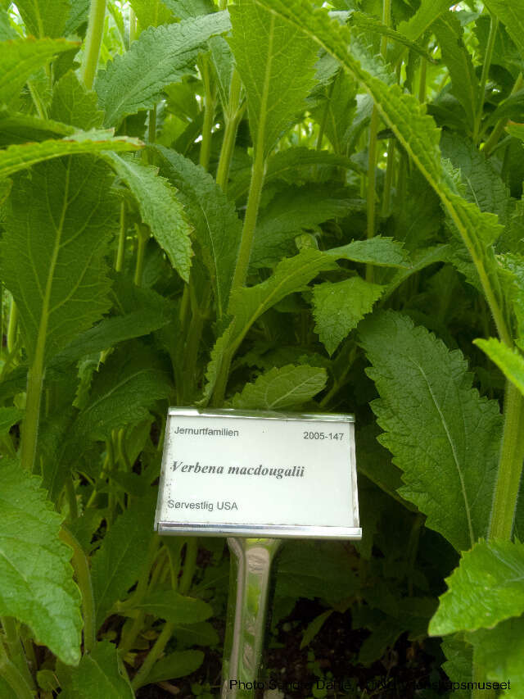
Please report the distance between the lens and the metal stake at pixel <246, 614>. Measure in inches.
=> 17.8 in.
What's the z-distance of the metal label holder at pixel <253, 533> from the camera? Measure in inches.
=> 16.8 in.
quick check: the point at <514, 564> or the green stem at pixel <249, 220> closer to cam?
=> The point at <514, 564>.
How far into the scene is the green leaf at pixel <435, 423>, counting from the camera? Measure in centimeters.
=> 46.4 cm.
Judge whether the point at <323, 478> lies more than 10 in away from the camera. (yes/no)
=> Yes.
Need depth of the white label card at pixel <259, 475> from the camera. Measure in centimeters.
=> 44.3 cm.
